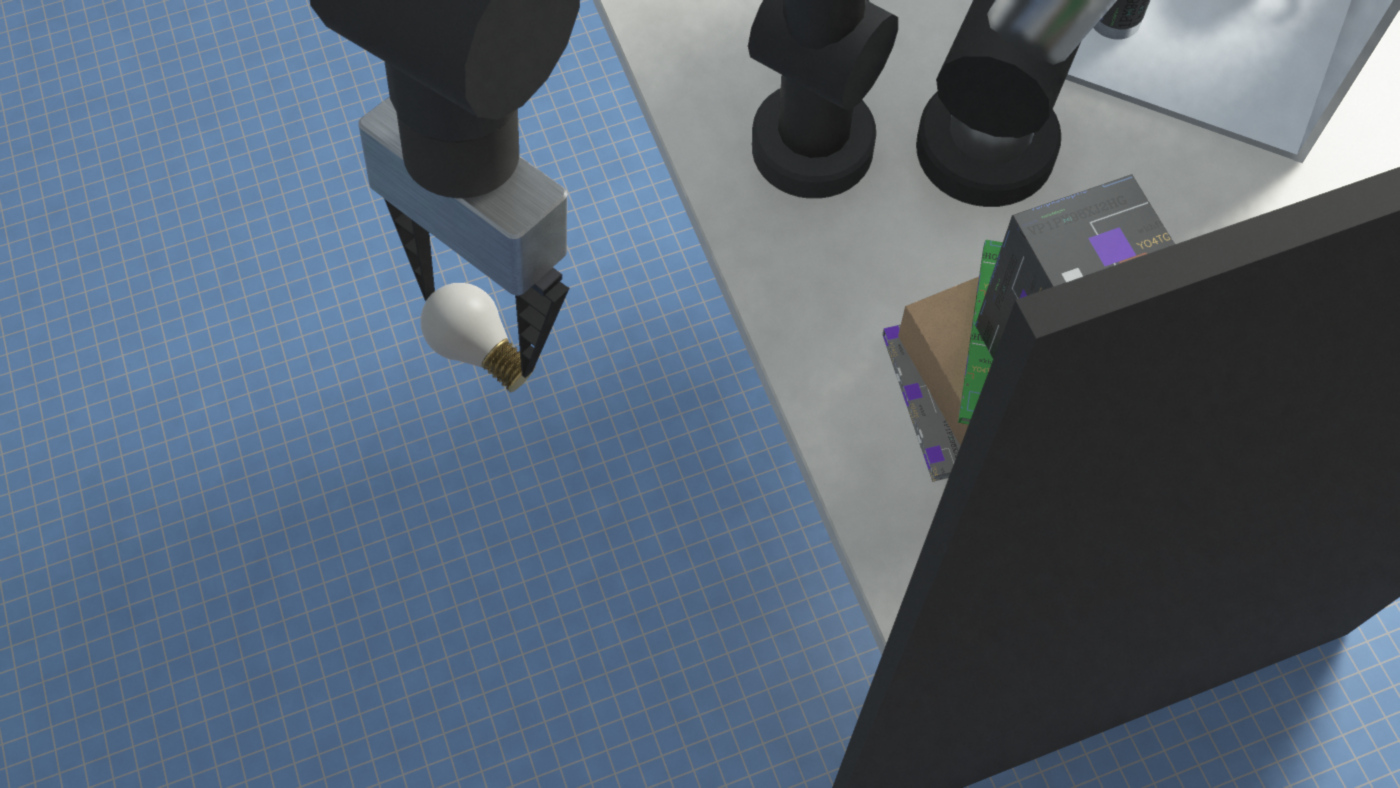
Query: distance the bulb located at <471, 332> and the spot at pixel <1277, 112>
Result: Just about 0.85m.
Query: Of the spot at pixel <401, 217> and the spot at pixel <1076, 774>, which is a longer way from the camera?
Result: The spot at pixel <1076, 774> is further away.
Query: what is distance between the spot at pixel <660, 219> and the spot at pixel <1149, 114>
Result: I get 1.07m.
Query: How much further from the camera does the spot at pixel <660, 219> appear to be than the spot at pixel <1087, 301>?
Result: My estimate is 1.71m.
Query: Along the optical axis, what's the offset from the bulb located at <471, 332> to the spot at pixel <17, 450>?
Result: by 1.23m
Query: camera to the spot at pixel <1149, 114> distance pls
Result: The depth is 1.38m.
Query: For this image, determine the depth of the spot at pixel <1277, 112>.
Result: That's 1.37m.
